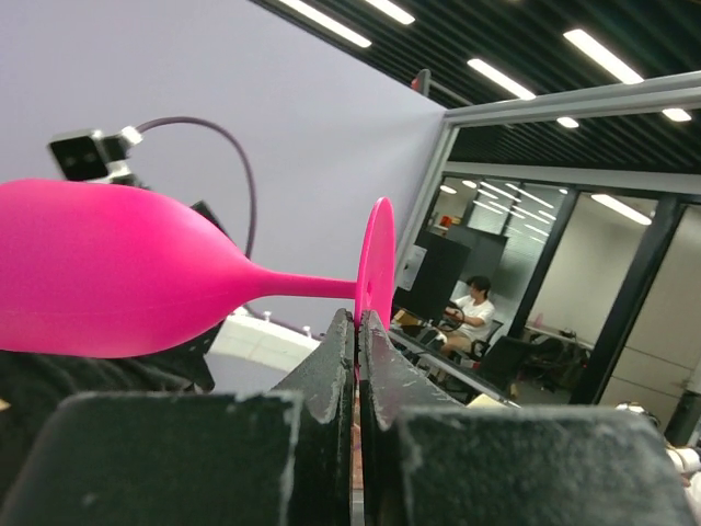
- the point at 630,193 camera range: 4.04 m
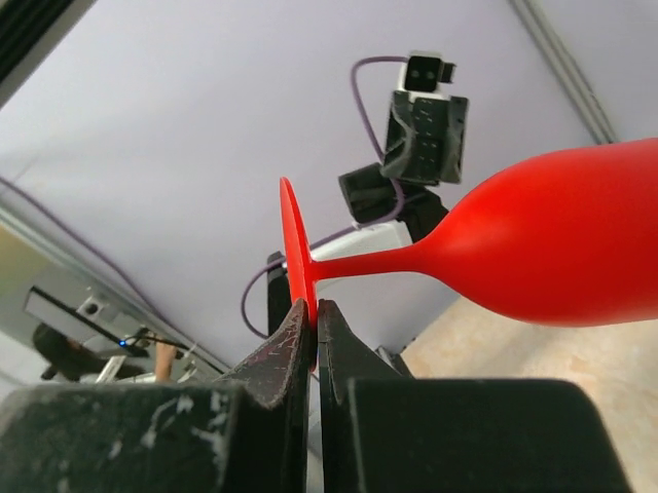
- the point at 269,141 camera range: 0.82 m
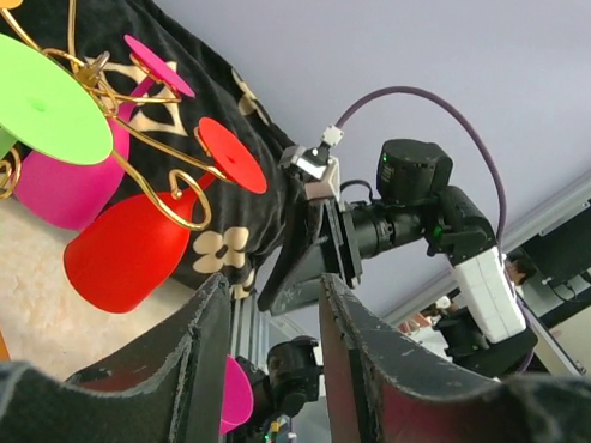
- the point at 357,376 camera range: 0.08 m
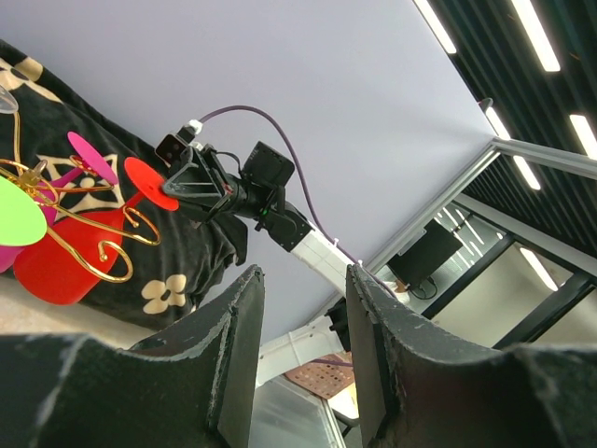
- the point at 353,22 camera range: 0.77 m
